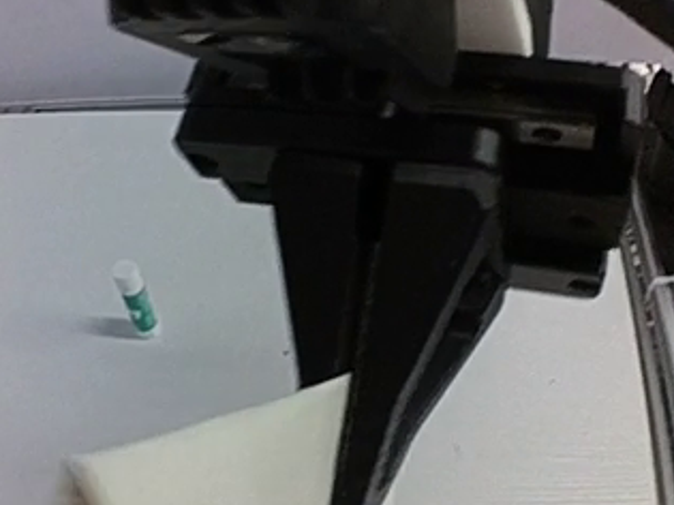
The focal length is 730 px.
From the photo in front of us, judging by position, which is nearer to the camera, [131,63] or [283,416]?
[283,416]

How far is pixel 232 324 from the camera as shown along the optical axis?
1.954ft

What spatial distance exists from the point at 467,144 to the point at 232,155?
5.2 centimetres

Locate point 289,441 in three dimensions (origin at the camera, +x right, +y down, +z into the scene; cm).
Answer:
(-0.8, 3.4, 12.6)

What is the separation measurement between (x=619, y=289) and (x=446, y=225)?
1.683ft

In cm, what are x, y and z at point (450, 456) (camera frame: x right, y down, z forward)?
(8.3, 14.6, 50.9)

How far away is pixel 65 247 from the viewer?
26.09 inches

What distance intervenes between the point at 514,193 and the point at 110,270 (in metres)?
0.540

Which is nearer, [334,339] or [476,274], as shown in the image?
[334,339]

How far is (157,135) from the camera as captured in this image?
2.507ft

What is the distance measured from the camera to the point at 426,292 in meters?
0.139

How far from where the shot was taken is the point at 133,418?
53.9 cm

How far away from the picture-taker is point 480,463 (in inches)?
19.85

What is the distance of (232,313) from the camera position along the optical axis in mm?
602

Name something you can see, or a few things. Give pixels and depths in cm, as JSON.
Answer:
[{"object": "green label", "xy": [138, 302], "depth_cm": 55.3}]

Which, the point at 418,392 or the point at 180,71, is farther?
the point at 180,71

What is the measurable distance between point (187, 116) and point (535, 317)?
478 mm

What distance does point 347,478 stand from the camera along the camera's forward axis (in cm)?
14.0
